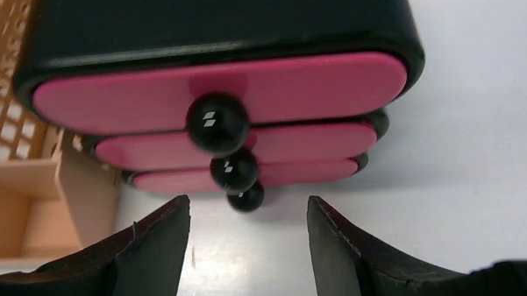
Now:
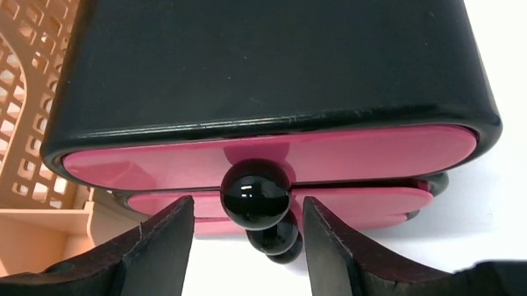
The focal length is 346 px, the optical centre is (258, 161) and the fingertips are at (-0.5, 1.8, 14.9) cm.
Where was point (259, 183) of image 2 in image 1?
[220, 110]
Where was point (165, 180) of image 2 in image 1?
[132, 120]
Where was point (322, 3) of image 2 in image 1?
out of view
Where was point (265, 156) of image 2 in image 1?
[225, 88]
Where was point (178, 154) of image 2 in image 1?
[145, 86]
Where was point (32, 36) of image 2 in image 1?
out of view
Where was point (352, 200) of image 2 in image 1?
[307, 142]
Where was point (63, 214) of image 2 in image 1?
[30, 166]
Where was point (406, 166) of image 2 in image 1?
[350, 102]
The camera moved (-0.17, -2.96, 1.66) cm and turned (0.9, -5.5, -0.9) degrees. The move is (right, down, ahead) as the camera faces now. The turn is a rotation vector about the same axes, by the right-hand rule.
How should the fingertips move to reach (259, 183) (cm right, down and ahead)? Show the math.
Match in image 1: (220, 110)
Lens distortion: small
Corrected for the turn = (220, 110) rotated by (-0.9, 5.5, 0.9) degrees = (254, 115)
Shift in y = 115 - 183 = -68 px
Pixels from centre = 115 - 161 = -46 px
Depth = (focal length * move down - pixels from centre * move ahead) / shift = (346 * (-2.96) - (-46) * 1.66) / (-68) = (-1024.16 - (-76.36)) / (-68) = -947.8 / (-68) = 13.9 cm
Right of the camera = (x - centre x) * depth / focal length = (259 - 258) * 13.9 / 346 = 0.0 cm
Down from the camera = (y - centre y) * depth / focal length = (183 - 161) * 13.9 / 346 = 0.9 cm
Offset = (right, down, depth) - fingertips = (0.0, 0.9, 13.9) - (-0.5, 1.8, 14.9) = (0.5, -0.9, -1.0) cm
Would the fingertips close on that exact spot? maybe
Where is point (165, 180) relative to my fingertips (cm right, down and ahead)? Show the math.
Match in image 1: (132, 120)
Lens distortion: small
Corrected for the turn = (132, 120) rotated by (-0.9, 5.5, 0.9) degrees = (169, 125)
Shift in y = 125 - 180 = -55 px
Pixels from centre = 125 - 161 = -36 px
Depth = (focal length * move down - pixels from centre * move ahead) / shift = (346 * (-2.96) - (-36) * 1.66) / (-55) = (-1024.16 - (-59.76)) / (-55) = -964.4 / (-55) = 17.5 cm
Right of the camera = (x - centre x) * depth / focal length = (165 - 258) * 17.5 / 346 = -4.7 cm
Down from the camera = (y - centre y) * depth / focal length = (180 - 161) * 17.5 / 346 = 1.0 cm
Offset = (right, down, depth) - fingertips = (-4.7, 1.0, 17.5) - (-0.5, 1.8, 14.9) = (-4.2, -0.8, 2.6) cm
Would the fingertips close on that exact spot? no
